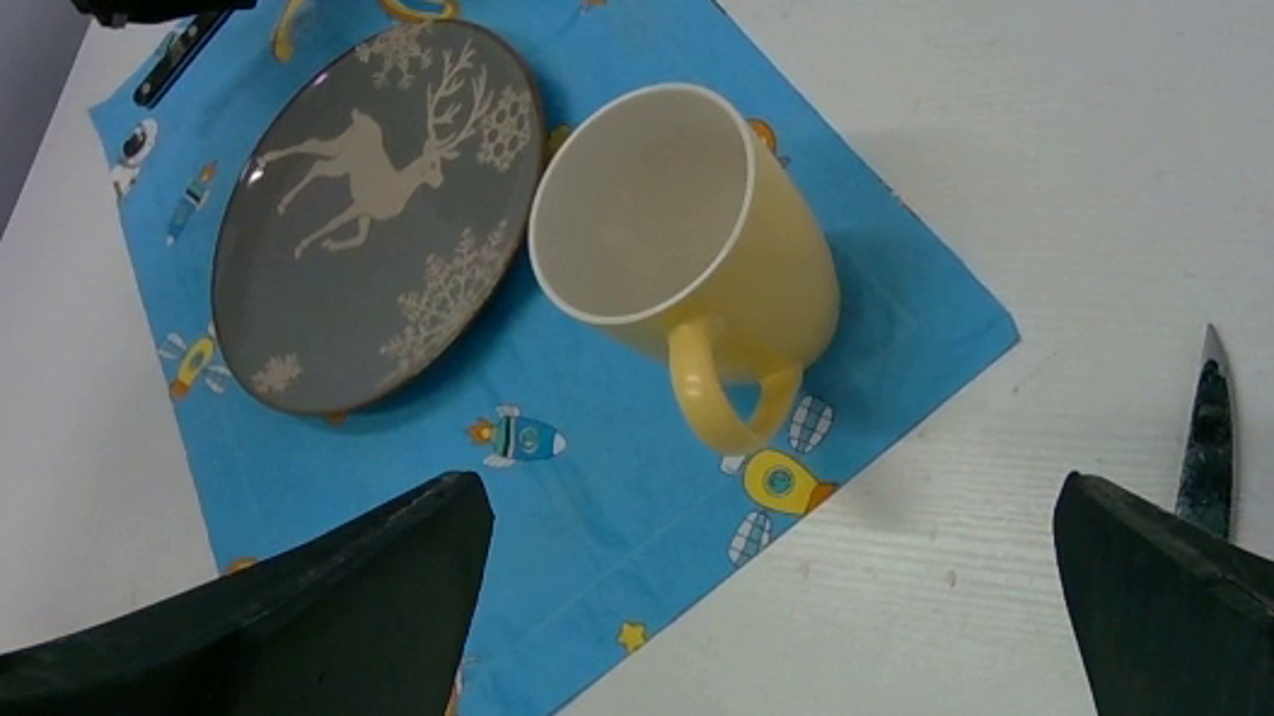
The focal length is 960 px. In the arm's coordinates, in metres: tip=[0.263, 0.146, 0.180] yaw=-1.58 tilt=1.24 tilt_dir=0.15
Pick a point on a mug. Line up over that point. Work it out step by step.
Mug: at (673, 235)
Going straight down, the gripper lands at: (1006, 604)
Error right in the image ≈ -0.093 m
Error up in the image ≈ 0.123 m
Image right, in the arm's axes = (cos(yaw), sin(yaw)) = (cos(-1.58), sin(-1.58)) = (-0.009, -1.000)
Image up, in the arm's axes = (-sin(yaw), cos(yaw)) = (1.000, -0.009)
Move = error right * image right + error up * image up = -0.093 * (-0.009, -1.000) + 0.123 * (1.000, -0.009) = (0.124, 0.092) m
Target = tip + move = (0.263, 0.146) + (0.124, 0.092) = (0.387, 0.238) m
Distance to move = sqrt(0.124^2 + 0.092^2) = 0.154 m
Lined up already (within 0.02 m)? 0.154 >= 0.02, so no
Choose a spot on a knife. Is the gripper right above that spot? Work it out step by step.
Knife: at (1205, 497)
Going straight down, the gripper lands at: (1006, 604)
Error right in the image ≈ 0.063 m
Error up in the image ≈ 0.029 m
Image right, in the arm's axes = (cos(yaw), sin(yaw)) = (cos(-1.58), sin(-1.58)) = (-0.009, -1.000)
Image up, in the arm's axes = (-sin(yaw), cos(yaw)) = (1.000, -0.009)
Move = error right * image right + error up * image up = 0.063 * (-0.009, -1.000) + 0.029 * (1.000, -0.009) = (0.028, -0.063) m
Target = tip + move = (0.263, 0.146) + (0.028, -0.063) = (0.291, 0.083) m
Distance to move = sqrt(0.028^2 + (-0.063)^2) = 0.069 m
Lined up (within 0.02 m)? 0.069 >= 0.02, so no
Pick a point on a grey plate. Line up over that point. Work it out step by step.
Grey plate: at (373, 228)
Going straight down, the gripper lands at: (1006, 604)
Error right in the image ≈ -0.298 m
Error up in the image ≈ 0.195 m
Image right, in the arm's axes = (cos(yaw), sin(yaw)) = (cos(-1.58), sin(-1.58)) = (-0.009, -1.000)
Image up, in the arm's axes = (-sin(yaw), cos(yaw)) = (1.000, -0.009)
Move = error right * image right + error up * image up = -0.298 * (-0.009, -1.000) + 0.195 * (1.000, -0.009) = (0.198, 0.296) m
Target = tip + move = (0.263, 0.146) + (0.198, 0.296) = (0.461, 0.442) m
Distance to move = sqrt(0.198^2 + 0.296^2) = 0.356 m
Lined up already (within 0.02 m)? 0.356 >= 0.02, so no
